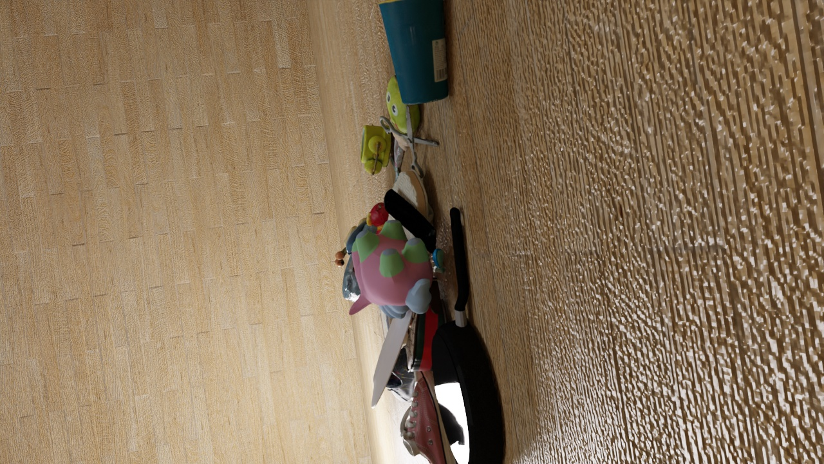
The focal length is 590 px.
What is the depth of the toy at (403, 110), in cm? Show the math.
Opposite edges: (390, 77), (407, 133)
Real size ~ 9.2 cm
Size in the image = sqrt((407 - 390)**2 + (133 - 77)**2) = 59 px
Distance from the camera = focal length * real size / size in the image = 590 * 9.2 / 59 = 92.0 cm
